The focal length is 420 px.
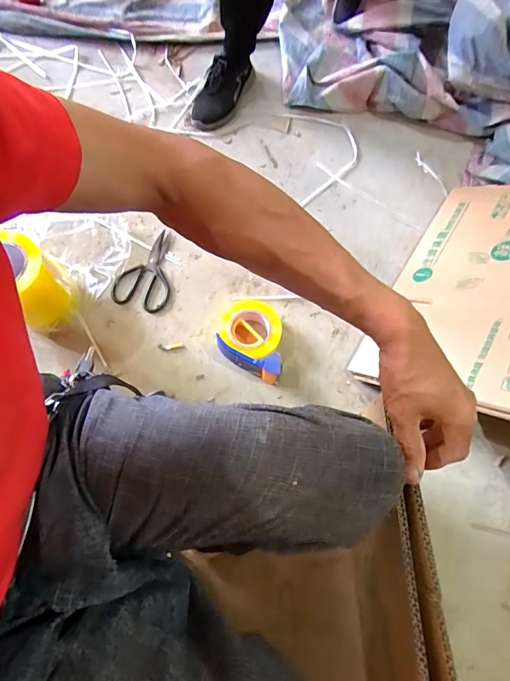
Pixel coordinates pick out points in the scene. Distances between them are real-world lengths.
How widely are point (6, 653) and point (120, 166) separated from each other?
1.373 ft

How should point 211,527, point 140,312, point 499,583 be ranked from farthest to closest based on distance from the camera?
1. point 140,312
2. point 499,583
3. point 211,527

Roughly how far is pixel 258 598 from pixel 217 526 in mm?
495

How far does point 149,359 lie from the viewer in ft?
2.930

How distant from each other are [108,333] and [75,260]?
0.670 feet

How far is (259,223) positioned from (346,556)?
622 mm

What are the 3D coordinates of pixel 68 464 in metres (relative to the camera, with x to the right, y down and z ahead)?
(-0.177, 0.118, 0.398)

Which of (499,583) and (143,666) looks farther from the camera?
(499,583)

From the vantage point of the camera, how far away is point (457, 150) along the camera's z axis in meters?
0.951

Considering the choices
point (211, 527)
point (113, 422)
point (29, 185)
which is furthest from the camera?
point (113, 422)

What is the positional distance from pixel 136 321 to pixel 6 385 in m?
0.619

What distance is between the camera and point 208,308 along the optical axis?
3.059 ft

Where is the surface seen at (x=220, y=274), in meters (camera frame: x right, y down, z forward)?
(-0.079, -0.151, 0.957)

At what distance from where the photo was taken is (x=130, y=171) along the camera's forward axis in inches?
13.43

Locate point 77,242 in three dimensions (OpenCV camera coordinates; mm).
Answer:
(-416, -228, 983)

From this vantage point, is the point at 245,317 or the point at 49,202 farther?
the point at 245,317

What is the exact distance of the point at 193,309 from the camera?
3.057 feet

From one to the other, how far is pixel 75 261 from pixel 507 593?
1.087 metres

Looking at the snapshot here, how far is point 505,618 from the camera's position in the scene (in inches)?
28.16

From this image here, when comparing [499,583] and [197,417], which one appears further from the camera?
[499,583]

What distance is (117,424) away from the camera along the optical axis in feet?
1.310

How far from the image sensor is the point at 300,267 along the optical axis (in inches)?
14.42

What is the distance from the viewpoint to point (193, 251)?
0.972 metres
